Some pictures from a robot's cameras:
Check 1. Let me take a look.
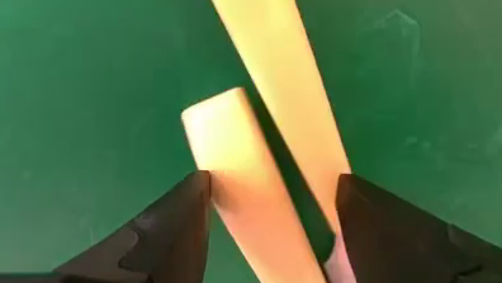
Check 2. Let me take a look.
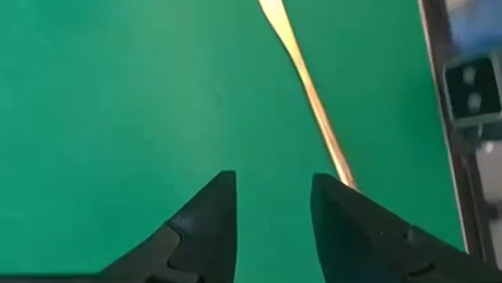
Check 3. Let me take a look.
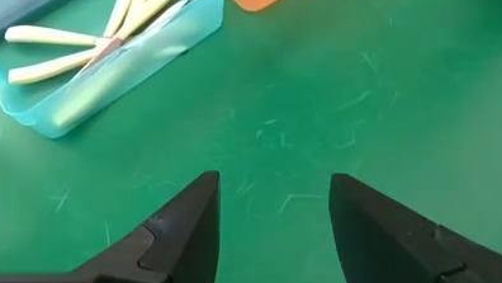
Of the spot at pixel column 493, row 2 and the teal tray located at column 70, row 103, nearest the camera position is the teal tray located at column 70, row 103.
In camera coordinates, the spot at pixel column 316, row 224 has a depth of 0.362 m.
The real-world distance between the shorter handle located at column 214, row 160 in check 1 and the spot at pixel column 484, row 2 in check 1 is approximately 0.071 m.
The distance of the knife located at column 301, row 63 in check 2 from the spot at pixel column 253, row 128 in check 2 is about 0.055 m.
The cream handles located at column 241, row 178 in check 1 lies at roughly 0.098 m from the camera.
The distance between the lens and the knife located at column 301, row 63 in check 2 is 0.275 m.
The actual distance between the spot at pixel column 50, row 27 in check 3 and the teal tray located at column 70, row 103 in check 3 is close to 0.151 m.
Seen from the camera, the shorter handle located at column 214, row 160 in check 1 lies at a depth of 0.098 m.
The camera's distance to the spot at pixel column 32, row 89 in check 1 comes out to 0.110 m.
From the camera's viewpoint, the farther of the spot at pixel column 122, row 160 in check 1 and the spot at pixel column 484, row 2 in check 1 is the spot at pixel column 122, row 160 in check 1.
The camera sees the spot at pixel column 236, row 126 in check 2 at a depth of 0.263 m.
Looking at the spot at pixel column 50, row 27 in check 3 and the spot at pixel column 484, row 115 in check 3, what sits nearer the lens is the spot at pixel column 484, row 115 in check 3.
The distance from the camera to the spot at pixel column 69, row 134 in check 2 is 0.241 m.
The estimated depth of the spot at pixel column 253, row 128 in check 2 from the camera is 0.265 m.
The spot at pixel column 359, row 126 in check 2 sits 0.280 m from the camera.
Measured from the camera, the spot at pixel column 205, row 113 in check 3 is 0.421 m away.
